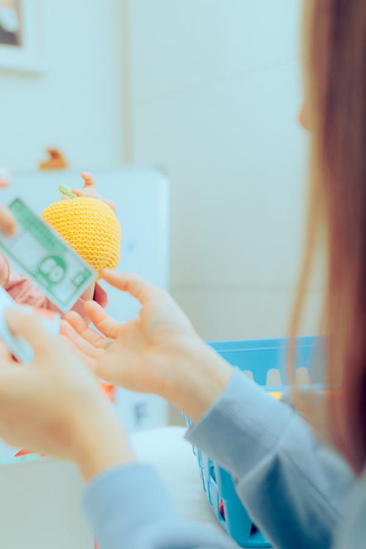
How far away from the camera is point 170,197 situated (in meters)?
1.36

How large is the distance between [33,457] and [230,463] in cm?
18

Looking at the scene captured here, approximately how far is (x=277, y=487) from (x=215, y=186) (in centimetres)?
88

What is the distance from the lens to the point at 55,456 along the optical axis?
37 centimetres

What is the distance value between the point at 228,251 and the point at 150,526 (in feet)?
3.12

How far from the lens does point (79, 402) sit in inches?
13.5

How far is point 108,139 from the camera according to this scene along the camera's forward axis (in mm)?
1489

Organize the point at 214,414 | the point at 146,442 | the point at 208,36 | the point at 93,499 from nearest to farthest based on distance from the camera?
the point at 93,499, the point at 214,414, the point at 146,442, the point at 208,36

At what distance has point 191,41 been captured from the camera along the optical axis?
1321mm

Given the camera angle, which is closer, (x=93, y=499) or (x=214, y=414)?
(x=93, y=499)

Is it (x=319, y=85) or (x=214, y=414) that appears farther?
(x=214, y=414)

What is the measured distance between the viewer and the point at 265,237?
1.17 m

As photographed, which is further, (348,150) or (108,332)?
(108,332)

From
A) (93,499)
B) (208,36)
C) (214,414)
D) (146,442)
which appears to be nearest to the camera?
(93,499)

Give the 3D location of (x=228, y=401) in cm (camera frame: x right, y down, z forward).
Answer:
(3, 9, 45)

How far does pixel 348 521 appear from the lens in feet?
1.03

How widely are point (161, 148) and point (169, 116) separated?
0.07 m

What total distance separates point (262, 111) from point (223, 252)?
0.92 feet

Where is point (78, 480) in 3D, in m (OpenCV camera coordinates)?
(-0.10, 0.19, 0.58)

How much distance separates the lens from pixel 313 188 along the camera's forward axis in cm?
37

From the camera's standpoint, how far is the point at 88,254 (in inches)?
17.5

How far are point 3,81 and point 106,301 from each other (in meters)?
0.96

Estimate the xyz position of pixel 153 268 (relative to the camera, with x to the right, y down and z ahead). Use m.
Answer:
(-0.05, -0.01, 1.06)
